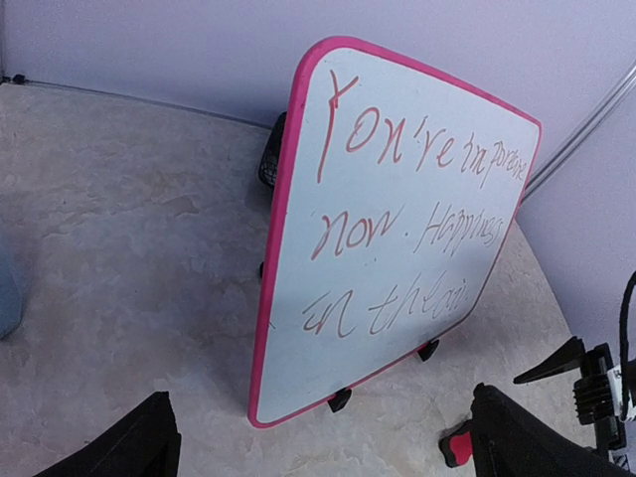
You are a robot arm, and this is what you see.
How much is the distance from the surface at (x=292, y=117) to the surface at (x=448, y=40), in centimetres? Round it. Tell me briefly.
The distance of the surface at (x=292, y=117) from the surface at (x=448, y=40) is about 49 centimetres.
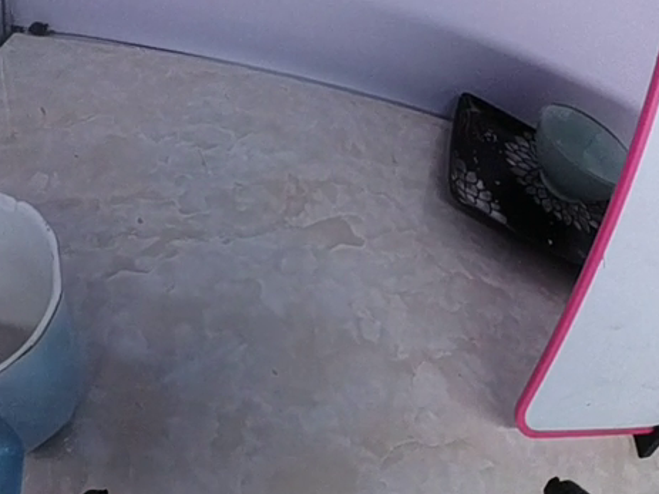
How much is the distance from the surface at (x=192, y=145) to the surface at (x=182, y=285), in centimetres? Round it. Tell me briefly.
The distance of the surface at (x=192, y=145) from the surface at (x=182, y=285) is about 13 centimetres.
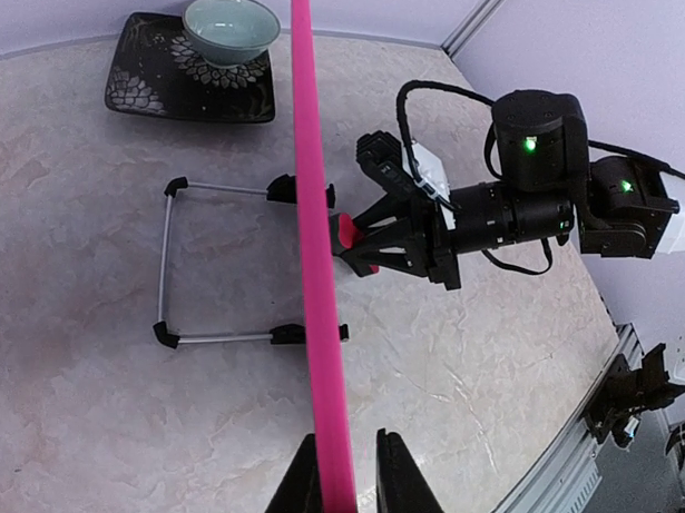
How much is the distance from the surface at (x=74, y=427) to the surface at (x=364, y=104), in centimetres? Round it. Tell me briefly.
The distance of the surface at (x=74, y=427) from the surface at (x=364, y=104) is about 53 centimetres.
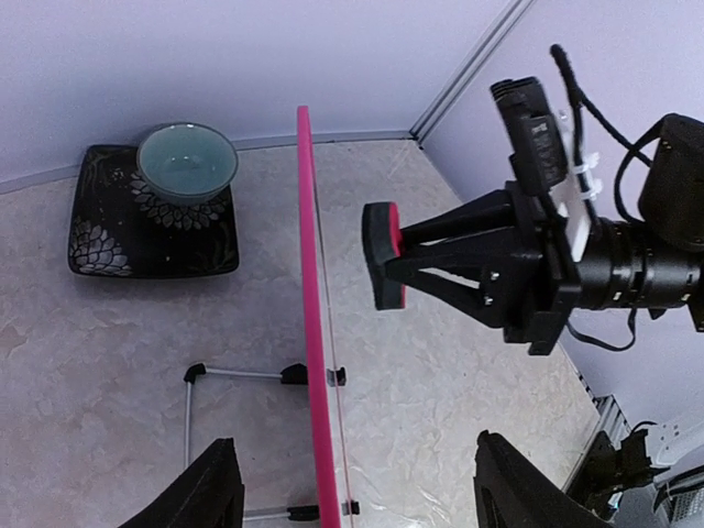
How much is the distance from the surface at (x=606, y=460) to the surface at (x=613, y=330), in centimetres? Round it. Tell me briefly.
The distance of the surface at (x=606, y=460) from the surface at (x=613, y=330) is about 27 centimetres.
